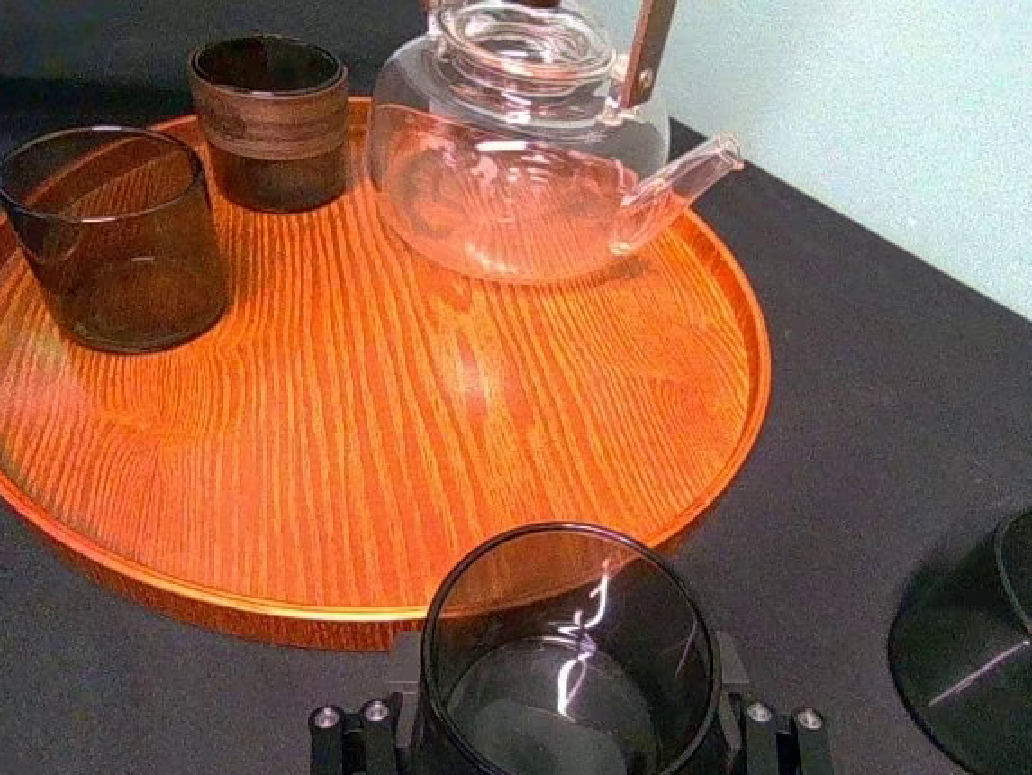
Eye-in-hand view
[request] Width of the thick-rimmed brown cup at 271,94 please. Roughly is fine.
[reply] around 6 cm
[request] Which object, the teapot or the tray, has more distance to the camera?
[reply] the teapot
